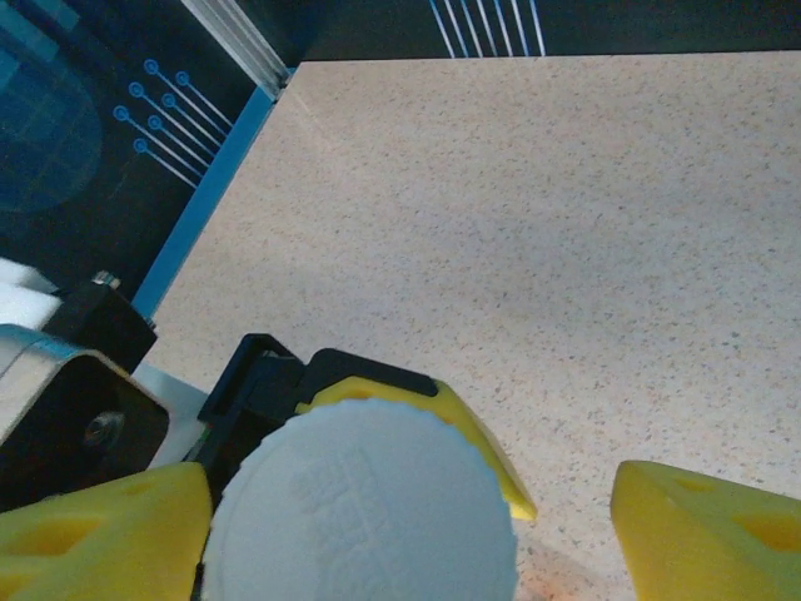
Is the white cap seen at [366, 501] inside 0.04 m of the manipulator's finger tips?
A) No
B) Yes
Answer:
B
